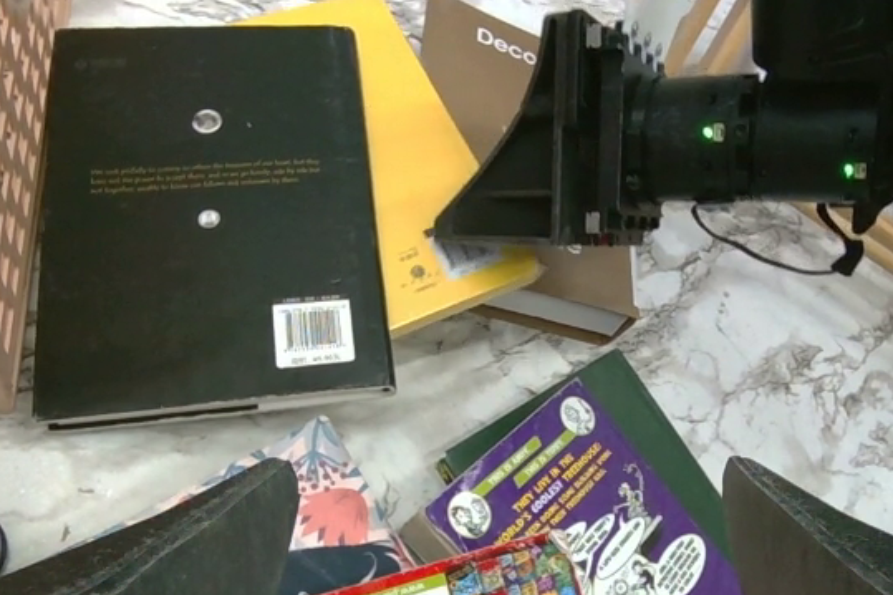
> Would you disagree or agree that, from the camera's view, the black book located at (211,290) is not on the gripper's left?
A: disagree B: agree
A
> With a barrier placed midway between the black book located at (211,290) and the yellow book located at (444,279), which side of it in the image, left or right, would the arm reach to grab the black book located at (211,290)?
A: right B: left
B
